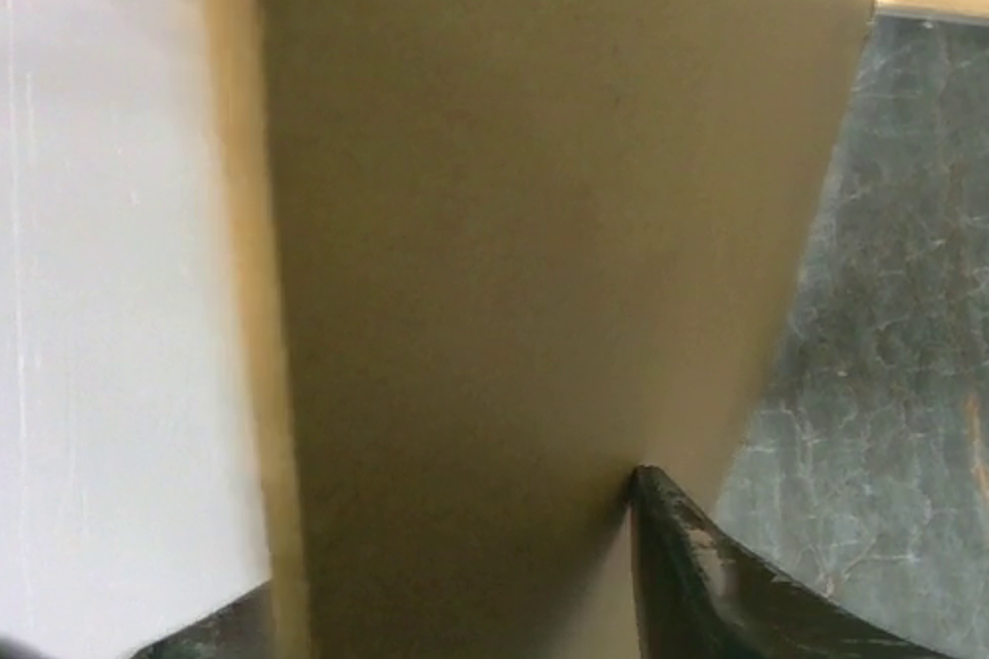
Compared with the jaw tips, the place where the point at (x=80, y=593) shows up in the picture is lower.
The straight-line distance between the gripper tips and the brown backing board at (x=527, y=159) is 0.08 meters.
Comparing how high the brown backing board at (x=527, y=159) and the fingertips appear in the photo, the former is higher.
